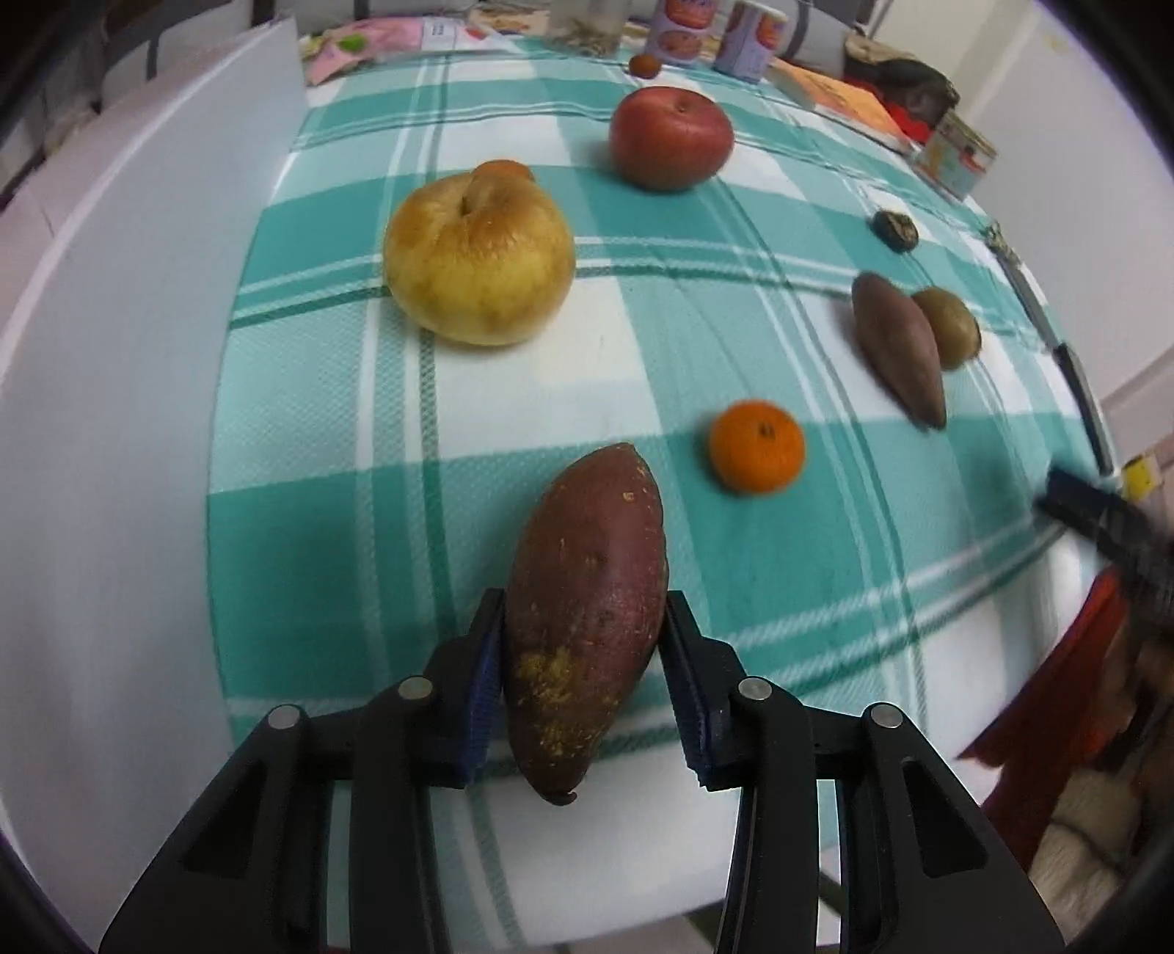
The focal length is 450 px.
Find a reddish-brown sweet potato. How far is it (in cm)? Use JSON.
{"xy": [588, 588], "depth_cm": 9.0}
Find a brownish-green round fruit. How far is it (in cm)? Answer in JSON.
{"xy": [951, 327], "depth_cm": 16.8}
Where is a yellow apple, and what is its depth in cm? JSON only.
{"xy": [478, 257], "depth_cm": 11.8}
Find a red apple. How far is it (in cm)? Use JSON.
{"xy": [672, 136], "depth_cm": 17.4}
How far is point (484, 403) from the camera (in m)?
0.150
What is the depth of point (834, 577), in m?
0.146
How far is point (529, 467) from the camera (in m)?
0.145
